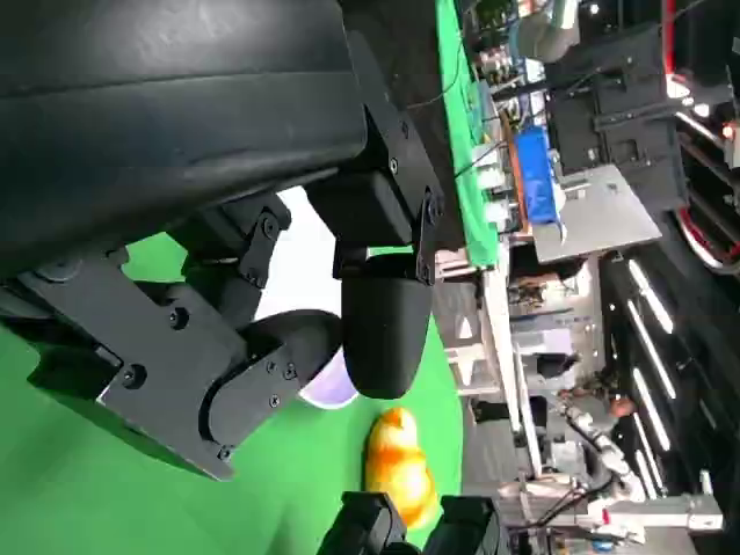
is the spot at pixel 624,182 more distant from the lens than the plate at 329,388 yes
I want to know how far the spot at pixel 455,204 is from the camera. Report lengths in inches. It's about 42.9 inches away.
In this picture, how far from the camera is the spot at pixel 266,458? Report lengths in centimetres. 25.4 centimetres.
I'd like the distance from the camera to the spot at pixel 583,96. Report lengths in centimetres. Around 217.9 centimetres.
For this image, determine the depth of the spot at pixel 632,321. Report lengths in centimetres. The depth is 524.6 centimetres.
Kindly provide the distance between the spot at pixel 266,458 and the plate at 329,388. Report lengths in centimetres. It comes to 7.2 centimetres.
